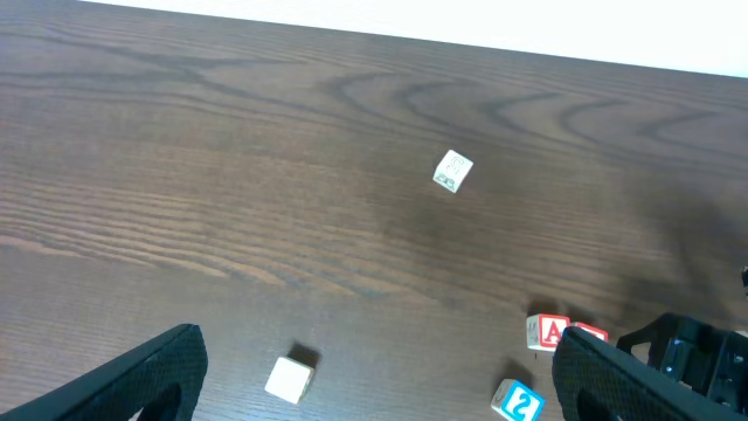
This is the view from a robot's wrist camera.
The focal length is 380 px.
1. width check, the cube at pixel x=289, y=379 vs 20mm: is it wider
Yes.
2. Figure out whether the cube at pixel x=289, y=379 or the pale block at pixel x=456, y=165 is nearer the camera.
The cube.
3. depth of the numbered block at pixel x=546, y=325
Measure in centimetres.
About 35.0cm.
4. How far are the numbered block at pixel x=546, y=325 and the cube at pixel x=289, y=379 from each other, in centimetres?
About 23.8cm.
